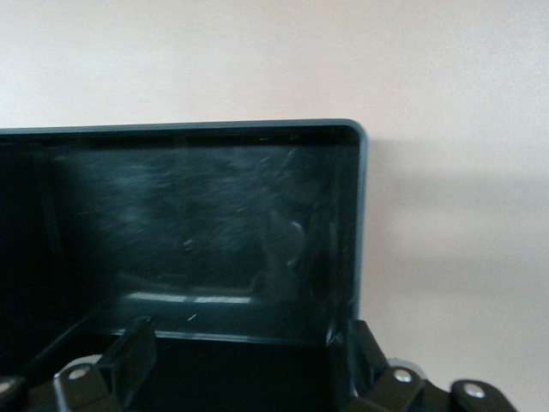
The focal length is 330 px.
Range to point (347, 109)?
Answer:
29.2 centimetres.
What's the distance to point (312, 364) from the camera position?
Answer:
32.4 centimetres.
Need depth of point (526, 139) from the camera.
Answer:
28.0 centimetres.
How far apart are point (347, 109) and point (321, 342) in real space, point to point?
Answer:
23.3 centimetres.
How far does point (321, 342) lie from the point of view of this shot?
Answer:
34.3 centimetres.
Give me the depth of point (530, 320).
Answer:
31.6 centimetres.
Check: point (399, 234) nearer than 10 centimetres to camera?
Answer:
No.
